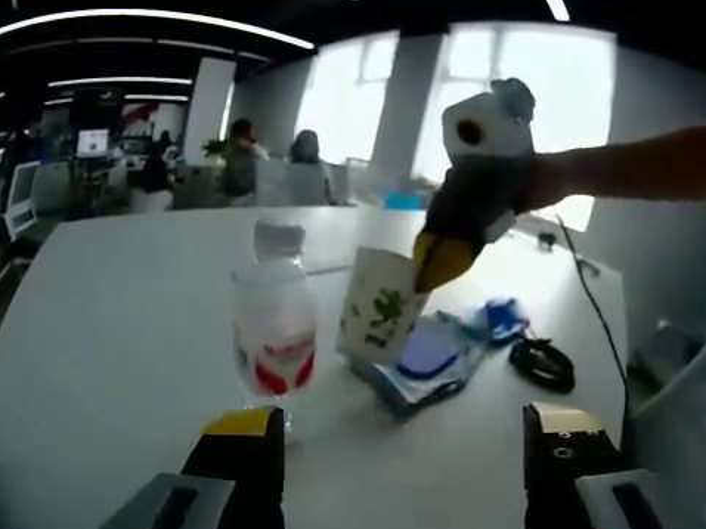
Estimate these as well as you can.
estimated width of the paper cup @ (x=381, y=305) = 57 mm.
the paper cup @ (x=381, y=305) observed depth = 224 mm.
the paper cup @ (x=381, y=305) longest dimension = 82 mm.
